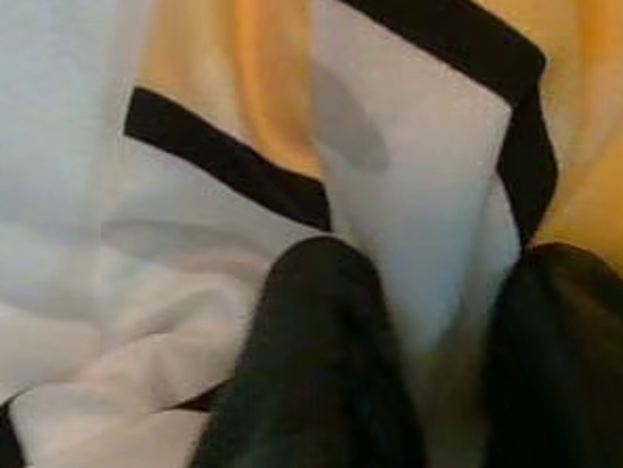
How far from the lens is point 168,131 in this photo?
0.336ft

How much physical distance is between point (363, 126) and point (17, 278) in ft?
0.195

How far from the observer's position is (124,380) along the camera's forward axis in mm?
102

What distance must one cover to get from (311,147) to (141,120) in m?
0.025

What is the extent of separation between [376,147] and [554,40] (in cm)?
2.0

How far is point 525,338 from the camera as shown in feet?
0.245

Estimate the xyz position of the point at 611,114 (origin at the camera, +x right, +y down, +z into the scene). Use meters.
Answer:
(0.030, -0.012, 0.084)

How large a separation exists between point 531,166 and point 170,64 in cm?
4.3

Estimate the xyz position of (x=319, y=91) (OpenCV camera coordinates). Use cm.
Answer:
(0.1, -1.4, 8.5)

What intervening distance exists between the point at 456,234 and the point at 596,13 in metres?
0.026

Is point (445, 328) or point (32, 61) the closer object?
point (445, 328)

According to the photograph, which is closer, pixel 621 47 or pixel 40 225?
pixel 621 47

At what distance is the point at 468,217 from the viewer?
80 mm

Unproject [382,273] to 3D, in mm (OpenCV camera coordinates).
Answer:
(7, 4, 83)

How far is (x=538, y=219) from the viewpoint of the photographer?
84 mm

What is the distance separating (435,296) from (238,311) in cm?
2.8

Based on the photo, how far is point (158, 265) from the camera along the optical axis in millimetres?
110

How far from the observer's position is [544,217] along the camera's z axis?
0.278ft

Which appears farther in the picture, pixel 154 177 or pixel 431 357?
pixel 154 177

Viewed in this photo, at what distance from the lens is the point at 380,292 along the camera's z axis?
3.16 inches

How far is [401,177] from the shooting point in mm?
80
